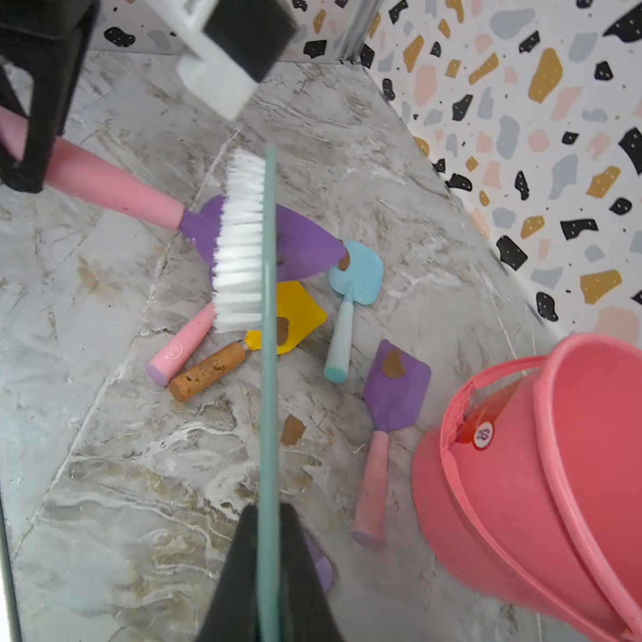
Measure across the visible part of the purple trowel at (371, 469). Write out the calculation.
Actual size ≈ 19.7 cm
Edge pixels: (352, 534), (406, 353)
Size in pixels = √((406 - 352)² + (534 - 353)²) = 189 px
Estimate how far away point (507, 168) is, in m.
0.591
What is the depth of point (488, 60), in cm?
57.8
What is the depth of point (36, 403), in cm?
30.9
